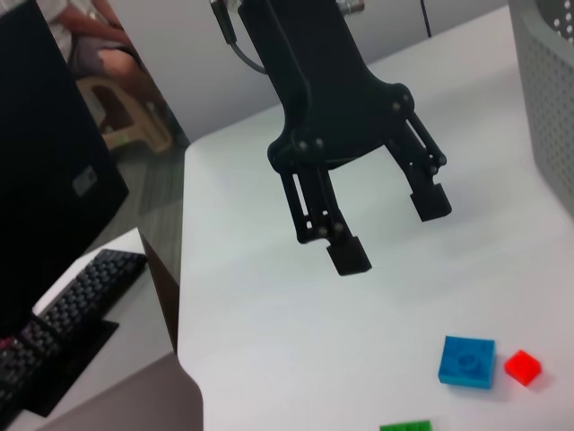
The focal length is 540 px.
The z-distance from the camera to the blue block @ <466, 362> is 0.354 metres.
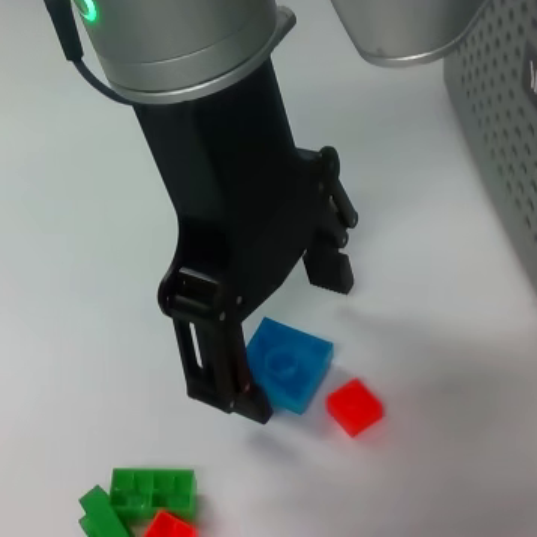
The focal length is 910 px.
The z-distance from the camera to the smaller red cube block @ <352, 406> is 0.353 metres.
